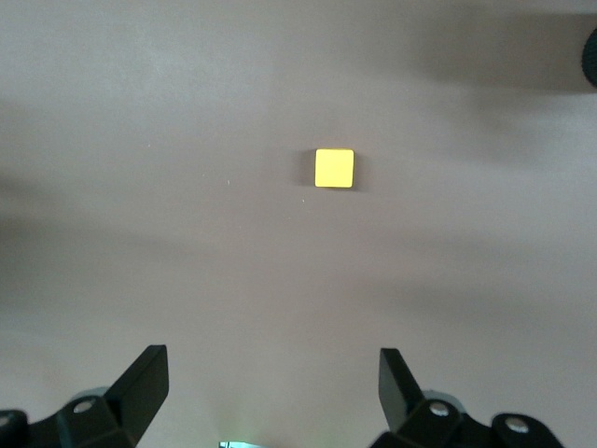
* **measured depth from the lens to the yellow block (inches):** 18.7
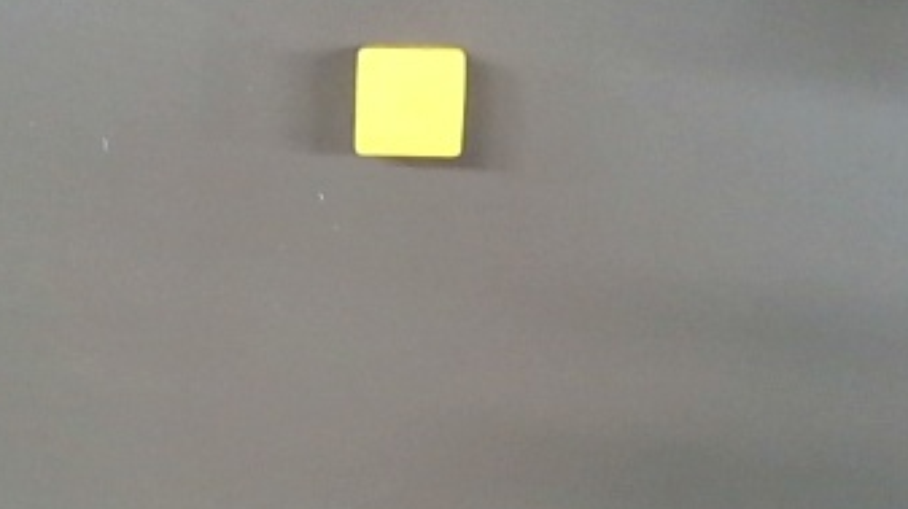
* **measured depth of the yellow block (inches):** 18.7
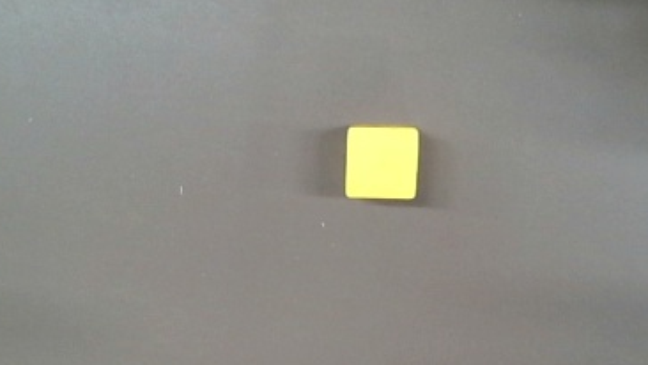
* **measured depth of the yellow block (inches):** 18.7
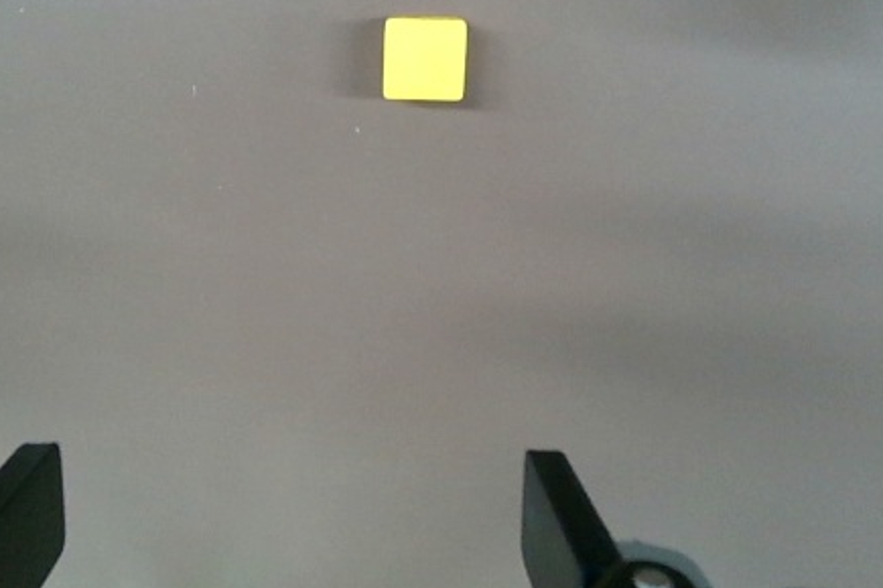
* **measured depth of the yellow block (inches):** 18.7
